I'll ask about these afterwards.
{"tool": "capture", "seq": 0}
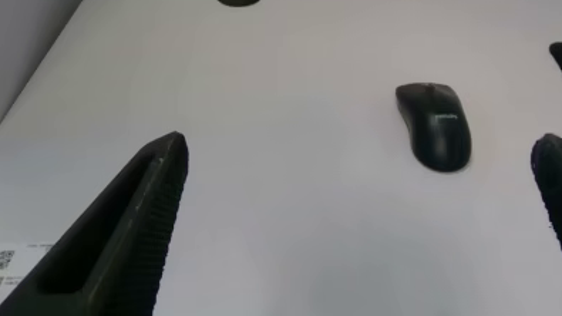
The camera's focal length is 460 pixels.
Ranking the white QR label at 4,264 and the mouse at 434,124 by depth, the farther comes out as the mouse.
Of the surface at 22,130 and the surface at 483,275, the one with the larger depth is the surface at 22,130.
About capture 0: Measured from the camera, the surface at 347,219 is 368 millimetres away.
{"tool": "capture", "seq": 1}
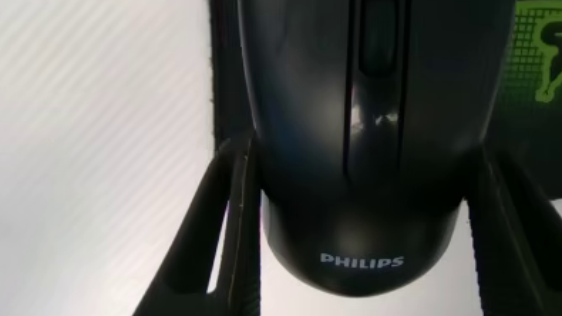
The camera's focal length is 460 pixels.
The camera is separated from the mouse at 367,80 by 96 millimetres.
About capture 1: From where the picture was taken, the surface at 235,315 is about 82 millimetres away.
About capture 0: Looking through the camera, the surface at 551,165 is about 114 millimetres away.
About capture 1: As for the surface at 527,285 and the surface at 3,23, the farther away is the surface at 3,23.
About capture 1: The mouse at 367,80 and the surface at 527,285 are 50 millimetres apart.
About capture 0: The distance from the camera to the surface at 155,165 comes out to 115 millimetres.
